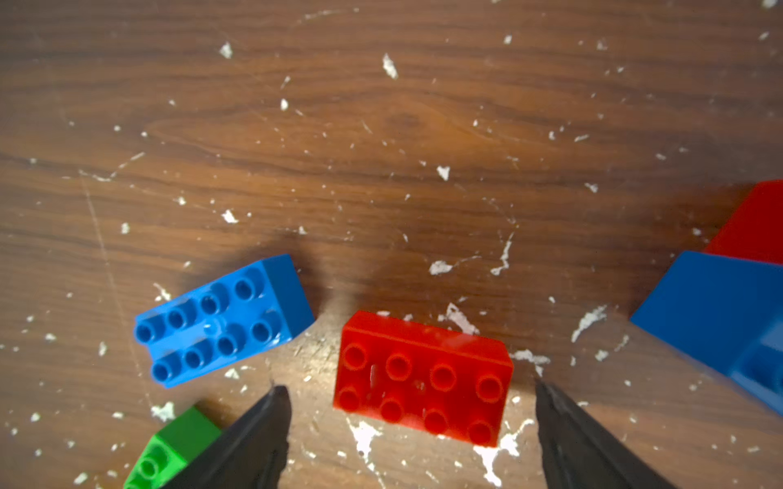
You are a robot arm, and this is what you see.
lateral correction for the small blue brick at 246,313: left
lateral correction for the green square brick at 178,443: left
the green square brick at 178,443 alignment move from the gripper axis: left: 10.1 cm / down: 3.9 cm
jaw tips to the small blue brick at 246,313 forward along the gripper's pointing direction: 2.2 cm
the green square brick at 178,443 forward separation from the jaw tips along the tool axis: 0.9 cm
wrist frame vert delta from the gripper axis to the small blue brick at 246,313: up: 1.8 cm
